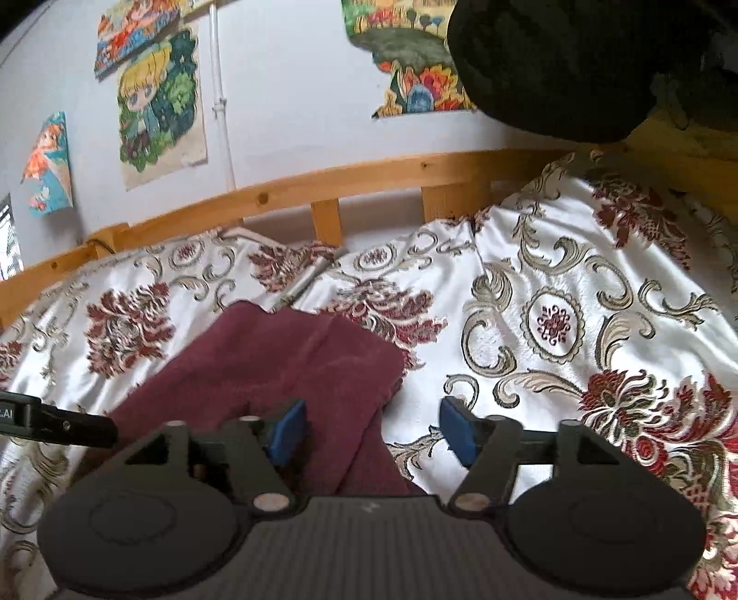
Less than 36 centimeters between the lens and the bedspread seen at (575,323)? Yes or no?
Yes.

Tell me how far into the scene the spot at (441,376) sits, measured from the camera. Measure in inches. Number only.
11.3

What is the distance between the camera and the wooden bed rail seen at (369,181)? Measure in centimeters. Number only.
54.1

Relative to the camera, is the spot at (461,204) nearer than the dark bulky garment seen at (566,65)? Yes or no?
No.

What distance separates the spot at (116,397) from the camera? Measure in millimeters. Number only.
320

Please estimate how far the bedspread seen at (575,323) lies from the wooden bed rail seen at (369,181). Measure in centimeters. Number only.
40.6

